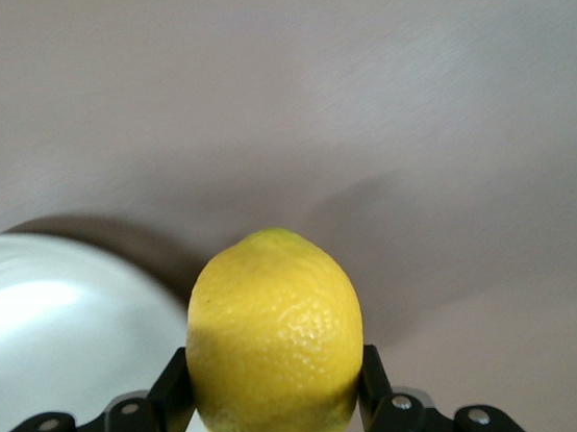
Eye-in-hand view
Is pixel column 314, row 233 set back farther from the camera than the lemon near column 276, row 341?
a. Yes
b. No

a

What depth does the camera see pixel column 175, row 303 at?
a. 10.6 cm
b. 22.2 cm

b

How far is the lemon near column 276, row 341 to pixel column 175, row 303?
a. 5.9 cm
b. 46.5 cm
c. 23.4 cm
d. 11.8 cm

d

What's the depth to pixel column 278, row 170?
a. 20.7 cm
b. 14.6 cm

a

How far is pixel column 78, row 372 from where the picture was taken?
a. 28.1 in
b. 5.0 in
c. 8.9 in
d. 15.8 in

c

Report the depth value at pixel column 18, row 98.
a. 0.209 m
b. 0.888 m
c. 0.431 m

a

